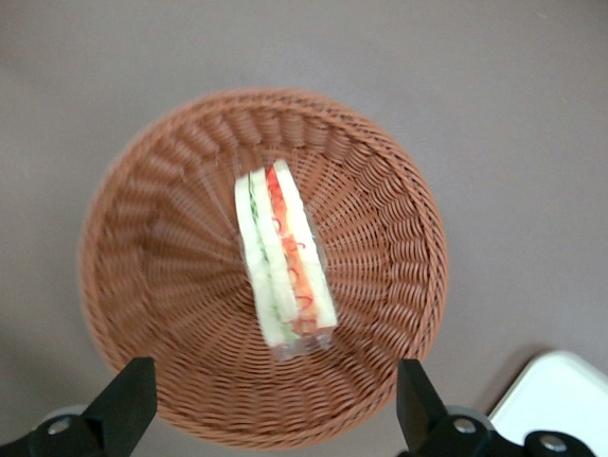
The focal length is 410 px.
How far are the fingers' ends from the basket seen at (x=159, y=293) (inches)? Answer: ~9.3in.
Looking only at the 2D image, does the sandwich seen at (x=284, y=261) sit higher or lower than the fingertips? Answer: Higher.
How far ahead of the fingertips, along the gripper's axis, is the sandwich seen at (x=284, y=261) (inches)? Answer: ~4.4in.
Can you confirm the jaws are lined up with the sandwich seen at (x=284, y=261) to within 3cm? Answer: Yes.
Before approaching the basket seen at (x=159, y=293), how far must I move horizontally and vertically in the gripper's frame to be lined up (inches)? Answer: 4.8in to the left, then 1.4in down.
